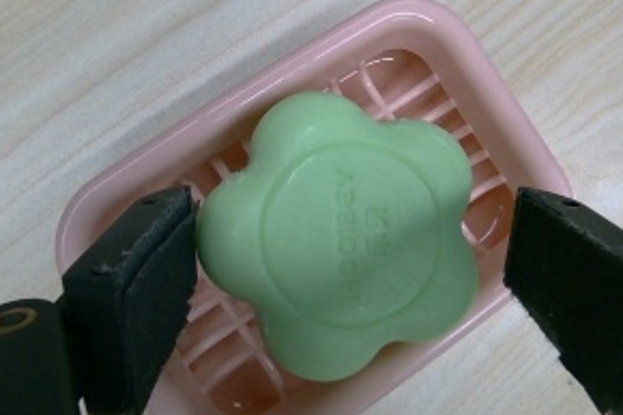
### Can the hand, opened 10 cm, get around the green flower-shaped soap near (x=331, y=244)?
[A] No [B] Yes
B

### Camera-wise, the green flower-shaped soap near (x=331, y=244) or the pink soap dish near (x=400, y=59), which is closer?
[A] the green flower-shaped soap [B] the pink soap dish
A

